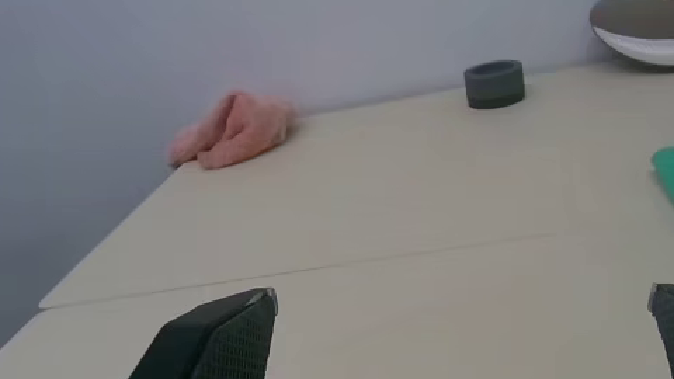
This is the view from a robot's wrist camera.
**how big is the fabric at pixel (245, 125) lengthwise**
15.2 centimetres

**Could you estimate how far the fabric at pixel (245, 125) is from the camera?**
59.1 centimetres

